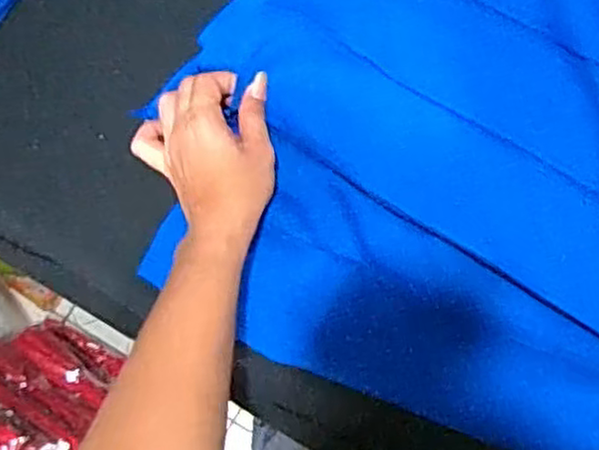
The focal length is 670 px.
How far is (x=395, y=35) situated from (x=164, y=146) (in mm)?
207

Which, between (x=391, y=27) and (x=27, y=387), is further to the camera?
(x=27, y=387)

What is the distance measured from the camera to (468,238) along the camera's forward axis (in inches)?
21.43

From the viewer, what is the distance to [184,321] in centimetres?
46.1

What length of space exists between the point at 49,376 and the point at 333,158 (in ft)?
2.650

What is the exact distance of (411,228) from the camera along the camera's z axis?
55.5cm

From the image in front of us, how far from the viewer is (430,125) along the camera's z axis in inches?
21.33

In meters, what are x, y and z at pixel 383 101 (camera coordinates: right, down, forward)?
(0.073, -0.104, 0.542)

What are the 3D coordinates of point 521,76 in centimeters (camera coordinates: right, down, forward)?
(18.8, -12.5, 52.7)

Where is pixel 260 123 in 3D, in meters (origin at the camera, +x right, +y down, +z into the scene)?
(-0.027, -0.083, 0.540)

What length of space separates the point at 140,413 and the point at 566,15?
1.414 feet

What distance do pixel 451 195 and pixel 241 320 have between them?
0.199 metres

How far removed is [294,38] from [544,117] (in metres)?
0.217

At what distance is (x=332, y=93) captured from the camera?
54.5 cm

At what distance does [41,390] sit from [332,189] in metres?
0.774

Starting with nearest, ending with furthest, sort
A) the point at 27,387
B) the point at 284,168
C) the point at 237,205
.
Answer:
the point at 237,205, the point at 284,168, the point at 27,387

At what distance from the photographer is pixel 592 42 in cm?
51.0

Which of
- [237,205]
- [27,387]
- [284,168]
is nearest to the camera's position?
[237,205]

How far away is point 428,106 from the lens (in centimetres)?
53.8

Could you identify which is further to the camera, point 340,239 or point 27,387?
point 27,387

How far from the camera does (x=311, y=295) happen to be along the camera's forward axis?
565mm

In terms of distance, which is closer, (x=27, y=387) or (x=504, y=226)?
(x=504, y=226)

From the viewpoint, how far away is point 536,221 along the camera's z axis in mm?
528
